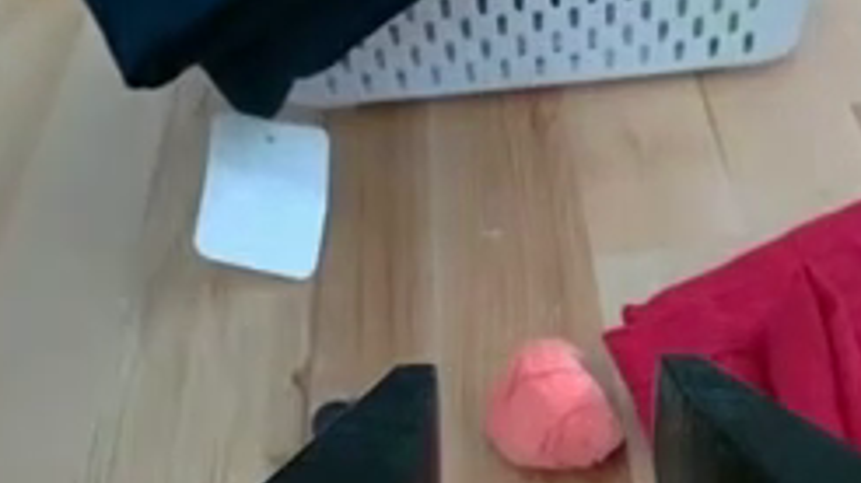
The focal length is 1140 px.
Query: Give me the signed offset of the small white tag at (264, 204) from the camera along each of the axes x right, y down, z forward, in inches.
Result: (-1.9, -0.1, 12.7)
